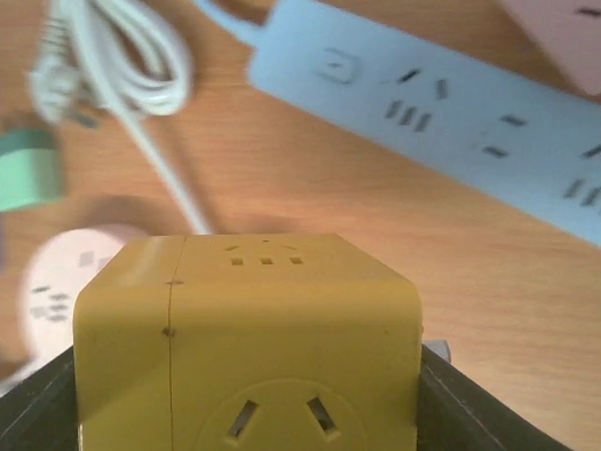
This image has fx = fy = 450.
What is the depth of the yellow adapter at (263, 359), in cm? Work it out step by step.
Physical size ≈ 5.6 cm
Endpoints: (76, 359), (419, 359)
Size in the image = 419 - 76 = 343 px
Depth = focal length × physical size / size in the image = 450 × 5.6 / 343 = 7.3 cm
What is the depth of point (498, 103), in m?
0.17
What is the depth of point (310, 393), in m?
0.07
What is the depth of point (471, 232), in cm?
19.8
